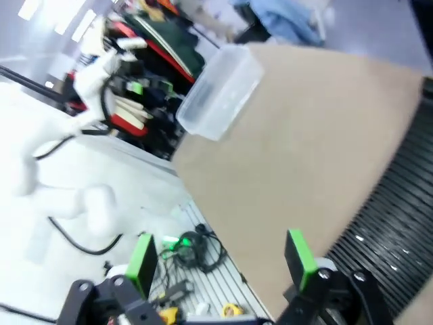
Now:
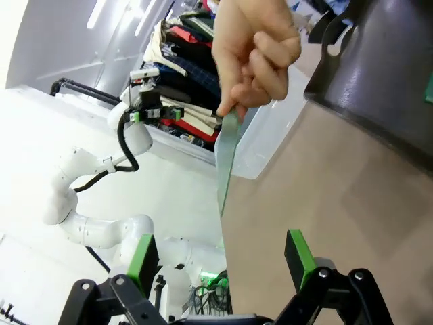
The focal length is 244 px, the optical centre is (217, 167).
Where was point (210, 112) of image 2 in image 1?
[141, 105]
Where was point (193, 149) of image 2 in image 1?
[122, 145]
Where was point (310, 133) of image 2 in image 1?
[265, 100]
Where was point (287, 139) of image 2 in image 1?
[244, 108]
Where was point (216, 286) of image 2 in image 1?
[179, 247]
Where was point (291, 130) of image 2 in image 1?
[247, 101]
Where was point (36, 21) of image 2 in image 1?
out of view
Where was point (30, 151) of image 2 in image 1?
out of view
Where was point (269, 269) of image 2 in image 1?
[250, 194]
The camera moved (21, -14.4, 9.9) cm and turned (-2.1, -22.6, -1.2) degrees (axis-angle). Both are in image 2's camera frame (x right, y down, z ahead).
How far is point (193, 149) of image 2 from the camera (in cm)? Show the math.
Match in image 1: (122, 145)
Lens distortion: too large to triangulate
Depth ≈ 215.9 cm
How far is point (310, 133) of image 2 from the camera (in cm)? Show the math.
Match in image 1: (265, 100)
Lens distortion: too large to triangulate
Depth ≈ 48.3 cm
